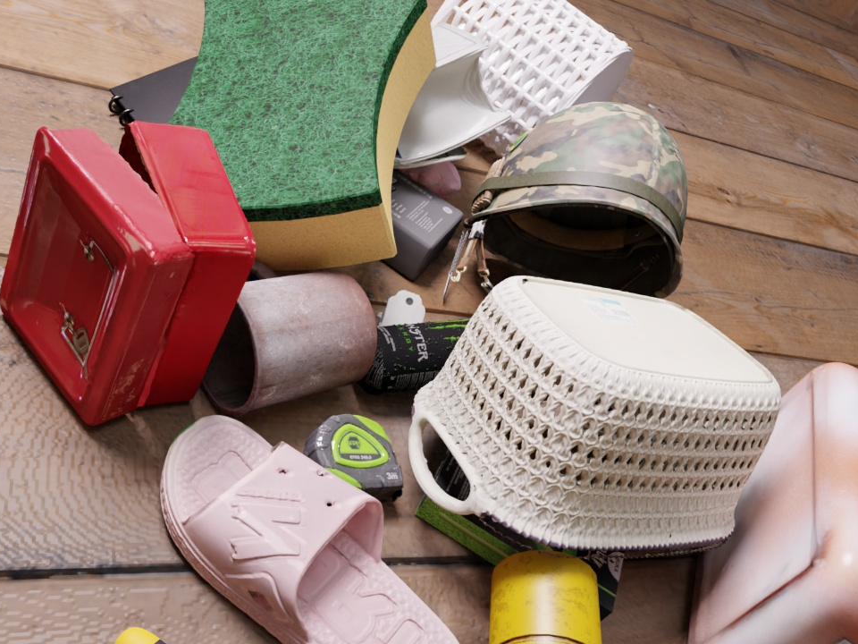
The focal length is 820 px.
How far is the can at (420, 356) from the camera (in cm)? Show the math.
Opposite edges: (359, 384), (468, 320)
Actual span ≈ 10.1 cm
Span in pixels = √((468 − 359)² + (384 − 320)²) = 126 px
Depth = focal length × actual span ÷ span in pixels = 820 × 10.1 ÷ 126 = 65.7 cm
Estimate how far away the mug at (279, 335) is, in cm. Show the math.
Opposite edges: (215, 349), (376, 348)
Actual span ≈ 11.6 cm
Span in pixels = √((376 − 215)² + (349 − 348)²) = 161 px
Depth = focal length × actual span ÷ span in pixels = 820 × 11.6 ÷ 161 = 59.1 cm
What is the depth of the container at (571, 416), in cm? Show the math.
Opposite edges: (411, 416), (777, 416)
Actual span ≈ 26.1 cm
Span in pixels = 777 − 411 = 366 px
Depth = focal length × actual span ÷ span in pixels = 820 × 26.1 ÷ 366 = 58.5 cm
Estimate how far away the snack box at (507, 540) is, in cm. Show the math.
Opposite edges: (425, 497), (612, 610)
Actual span ≈ 16.0 cm
Span in pixels = √((612 − 425)² + (610 − 497)²) = 218 px
Depth = focal length × actual span ÷ span in pixels = 820 × 16.0 ÷ 218 = 60.2 cm
